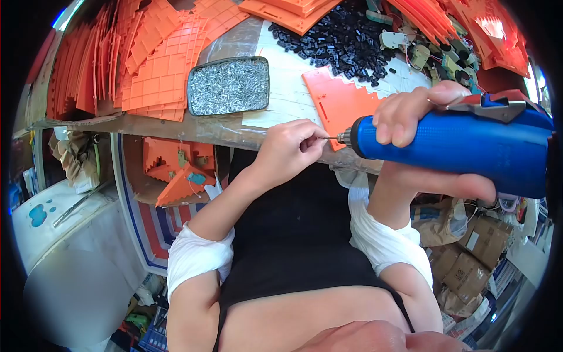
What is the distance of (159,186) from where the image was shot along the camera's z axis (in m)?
0.656

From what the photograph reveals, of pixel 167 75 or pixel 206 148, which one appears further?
pixel 206 148

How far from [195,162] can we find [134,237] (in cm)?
63.0

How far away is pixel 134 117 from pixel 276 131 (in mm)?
295

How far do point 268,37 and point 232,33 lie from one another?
0.066 metres

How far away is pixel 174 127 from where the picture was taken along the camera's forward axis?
0.877 ft

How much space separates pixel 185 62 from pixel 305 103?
0.707 ft

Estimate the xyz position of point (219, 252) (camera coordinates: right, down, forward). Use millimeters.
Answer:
(-107, 121, 262)

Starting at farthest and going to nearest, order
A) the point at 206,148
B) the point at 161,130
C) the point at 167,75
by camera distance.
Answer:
the point at 206,148 → the point at 161,130 → the point at 167,75

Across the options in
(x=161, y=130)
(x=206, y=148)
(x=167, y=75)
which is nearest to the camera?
(x=167, y=75)

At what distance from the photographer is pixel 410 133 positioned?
90 mm

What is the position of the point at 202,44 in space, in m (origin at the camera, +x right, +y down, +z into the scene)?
(-0.138, -0.223, 0.215)

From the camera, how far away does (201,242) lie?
26.3cm

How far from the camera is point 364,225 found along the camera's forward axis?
291mm

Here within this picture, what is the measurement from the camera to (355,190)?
0.412 metres

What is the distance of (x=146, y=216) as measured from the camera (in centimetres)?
79.2

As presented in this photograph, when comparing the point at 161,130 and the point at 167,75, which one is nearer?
the point at 167,75

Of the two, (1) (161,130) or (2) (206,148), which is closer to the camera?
(1) (161,130)

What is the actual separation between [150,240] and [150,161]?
0.595 metres

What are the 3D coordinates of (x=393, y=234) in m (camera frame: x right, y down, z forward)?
(0.169, 0.088, 0.236)

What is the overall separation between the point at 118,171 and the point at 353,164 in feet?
3.017

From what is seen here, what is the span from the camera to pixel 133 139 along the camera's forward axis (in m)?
0.555

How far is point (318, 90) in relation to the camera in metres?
0.257
